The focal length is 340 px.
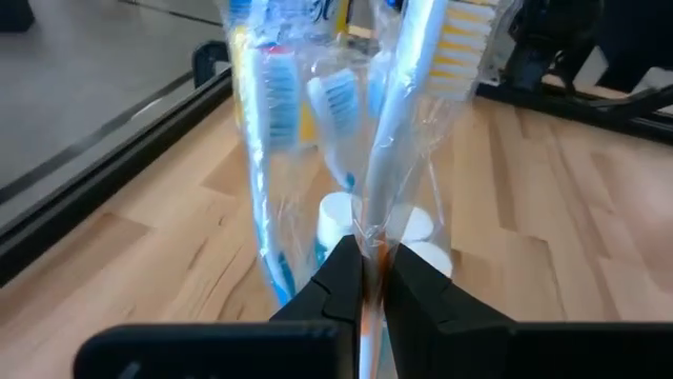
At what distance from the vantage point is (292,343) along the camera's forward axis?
3.5cm

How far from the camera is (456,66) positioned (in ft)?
0.281

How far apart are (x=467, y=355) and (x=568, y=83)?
1.945ft

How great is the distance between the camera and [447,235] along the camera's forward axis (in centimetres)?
32.1

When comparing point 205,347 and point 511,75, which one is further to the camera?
point 511,75

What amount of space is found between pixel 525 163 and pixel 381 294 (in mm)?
409

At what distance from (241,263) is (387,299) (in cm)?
19.6

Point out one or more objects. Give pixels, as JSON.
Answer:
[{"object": "wrapped toothbrush", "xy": [405, 116]}, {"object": "white-capped tubes", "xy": [339, 219]}]

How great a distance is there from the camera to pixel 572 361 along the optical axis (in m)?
0.036

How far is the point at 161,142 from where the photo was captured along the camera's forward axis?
1.134ft

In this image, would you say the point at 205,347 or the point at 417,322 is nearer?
the point at 205,347

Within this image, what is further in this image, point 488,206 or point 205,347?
point 488,206

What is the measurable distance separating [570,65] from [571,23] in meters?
0.072

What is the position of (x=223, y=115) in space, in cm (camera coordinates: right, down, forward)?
(-14.4, -9.6, 42.2)

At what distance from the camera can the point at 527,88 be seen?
50.9 cm

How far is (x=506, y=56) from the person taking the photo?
0.492 m

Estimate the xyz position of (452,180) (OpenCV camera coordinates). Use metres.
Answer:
(0.128, -0.013, 0.386)

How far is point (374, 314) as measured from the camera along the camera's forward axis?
0.305 ft
